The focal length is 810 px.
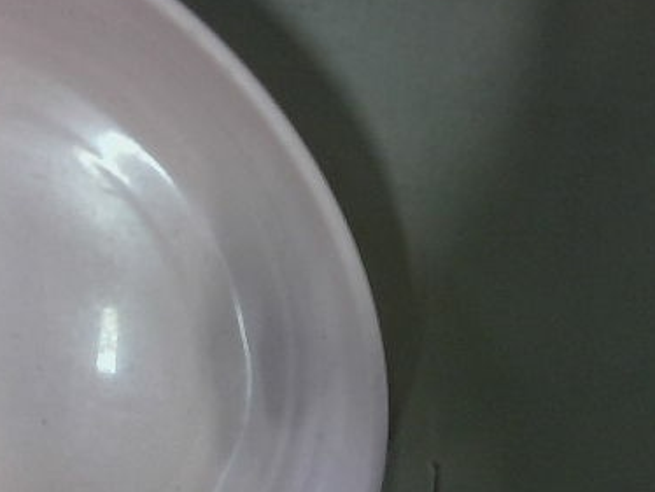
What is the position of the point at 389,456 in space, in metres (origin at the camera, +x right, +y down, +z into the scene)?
(0.014, 0.049, 0.189)

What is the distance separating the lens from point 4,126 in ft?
0.516

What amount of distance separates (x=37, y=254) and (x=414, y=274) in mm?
79

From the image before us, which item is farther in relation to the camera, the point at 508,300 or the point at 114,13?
the point at 508,300

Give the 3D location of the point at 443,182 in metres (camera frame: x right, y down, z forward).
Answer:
(0.024, -0.013, 0.167)

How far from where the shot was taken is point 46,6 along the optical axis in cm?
14.3

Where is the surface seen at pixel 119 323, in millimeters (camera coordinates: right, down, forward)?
(-44, 16, 171)

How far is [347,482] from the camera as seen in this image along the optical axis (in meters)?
0.164

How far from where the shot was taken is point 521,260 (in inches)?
6.74

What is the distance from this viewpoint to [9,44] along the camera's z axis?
15.1 centimetres

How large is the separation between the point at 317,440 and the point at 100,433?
0.051 m

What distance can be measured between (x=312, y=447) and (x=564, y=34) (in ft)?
0.313

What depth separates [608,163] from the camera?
16.4 centimetres

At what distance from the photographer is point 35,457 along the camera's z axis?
0.183m

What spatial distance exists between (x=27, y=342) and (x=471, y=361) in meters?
0.097

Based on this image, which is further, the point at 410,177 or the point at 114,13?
the point at 410,177

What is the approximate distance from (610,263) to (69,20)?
0.116 metres

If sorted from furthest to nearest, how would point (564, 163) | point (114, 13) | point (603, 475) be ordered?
point (603, 475)
point (564, 163)
point (114, 13)

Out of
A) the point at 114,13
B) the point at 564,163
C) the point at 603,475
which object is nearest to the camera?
the point at 114,13

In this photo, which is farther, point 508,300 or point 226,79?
point 508,300

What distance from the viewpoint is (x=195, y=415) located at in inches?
6.92

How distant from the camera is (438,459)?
0.188 m

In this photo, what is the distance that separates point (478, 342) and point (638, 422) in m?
0.040
